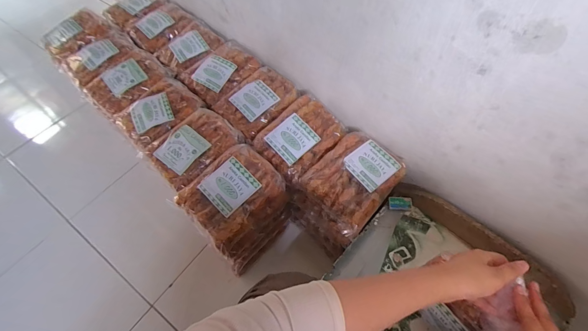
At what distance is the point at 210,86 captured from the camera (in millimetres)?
813

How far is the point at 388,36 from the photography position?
0.510 metres

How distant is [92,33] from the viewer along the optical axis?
978 mm

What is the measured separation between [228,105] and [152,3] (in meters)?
0.595

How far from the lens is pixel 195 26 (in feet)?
3.019

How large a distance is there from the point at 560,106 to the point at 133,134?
0.823m

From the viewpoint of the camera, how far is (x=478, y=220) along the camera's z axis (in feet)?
1.995

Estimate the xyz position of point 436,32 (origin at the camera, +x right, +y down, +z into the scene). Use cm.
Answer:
(21.9, -20.3, 44.6)

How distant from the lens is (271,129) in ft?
2.305

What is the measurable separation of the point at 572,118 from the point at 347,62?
38.6 cm

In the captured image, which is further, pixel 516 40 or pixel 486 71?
pixel 486 71

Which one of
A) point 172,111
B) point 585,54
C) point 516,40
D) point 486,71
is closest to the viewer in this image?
point 585,54

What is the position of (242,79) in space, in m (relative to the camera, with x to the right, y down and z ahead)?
(-0.143, -0.238, 0.810)

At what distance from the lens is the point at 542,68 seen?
376 millimetres

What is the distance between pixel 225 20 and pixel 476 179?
802 millimetres

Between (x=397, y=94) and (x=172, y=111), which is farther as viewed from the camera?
(x=172, y=111)

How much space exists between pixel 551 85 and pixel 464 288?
0.936ft

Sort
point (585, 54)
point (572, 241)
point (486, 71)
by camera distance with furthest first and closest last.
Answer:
point (572, 241) > point (486, 71) > point (585, 54)

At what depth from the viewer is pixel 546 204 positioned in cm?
49.2

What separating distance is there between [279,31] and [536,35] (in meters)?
0.529

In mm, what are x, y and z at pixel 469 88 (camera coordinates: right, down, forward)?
(277, -122, 460)

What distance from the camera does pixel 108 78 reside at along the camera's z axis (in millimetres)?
824

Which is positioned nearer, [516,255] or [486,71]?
[486,71]
